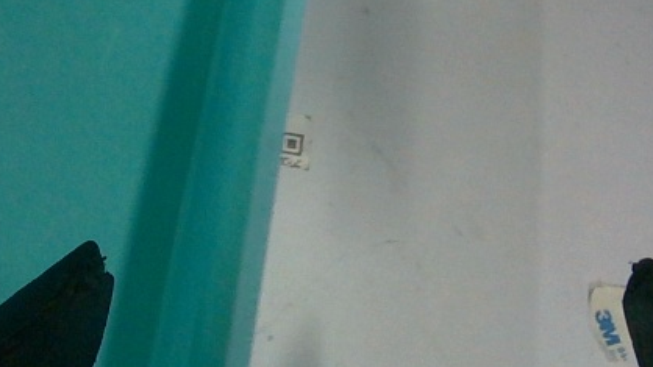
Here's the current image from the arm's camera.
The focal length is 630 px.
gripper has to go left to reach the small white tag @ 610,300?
nope
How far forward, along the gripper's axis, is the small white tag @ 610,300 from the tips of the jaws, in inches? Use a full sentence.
Along the tool axis, the small white tag @ 610,300 sits beyond the tool tip by 3.7 inches.
